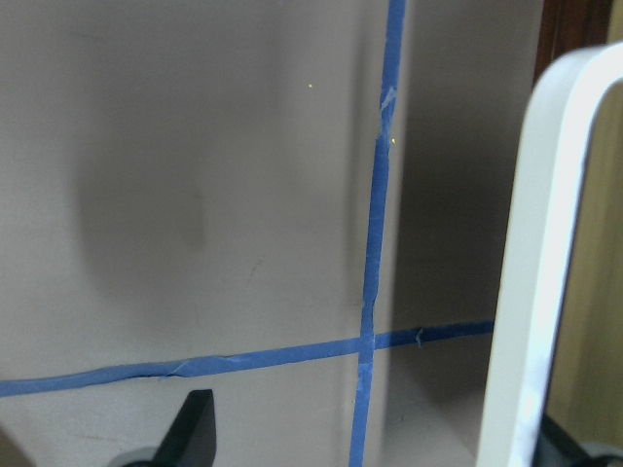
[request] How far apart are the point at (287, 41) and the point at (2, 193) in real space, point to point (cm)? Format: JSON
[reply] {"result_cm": 14.3}
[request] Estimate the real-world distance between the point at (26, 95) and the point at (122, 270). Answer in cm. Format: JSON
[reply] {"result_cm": 8.4}
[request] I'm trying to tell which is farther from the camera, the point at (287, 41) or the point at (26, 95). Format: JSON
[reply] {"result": "point at (287, 41)"}
